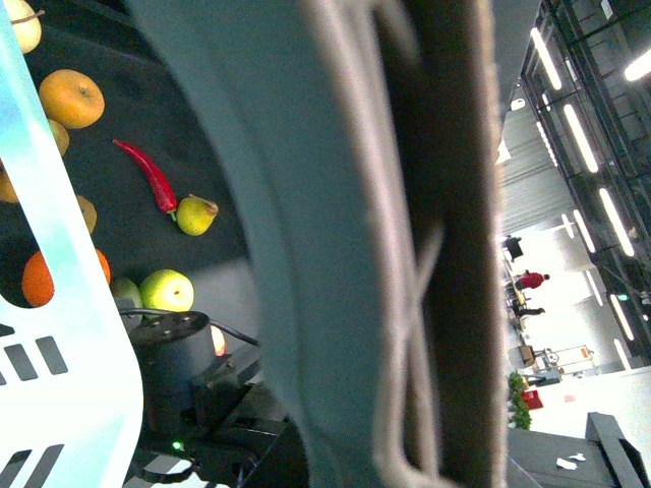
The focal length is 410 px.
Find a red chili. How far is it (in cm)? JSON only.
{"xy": [151, 176], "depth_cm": 71.1}
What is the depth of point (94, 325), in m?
0.203
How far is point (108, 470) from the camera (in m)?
0.193
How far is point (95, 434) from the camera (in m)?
0.206
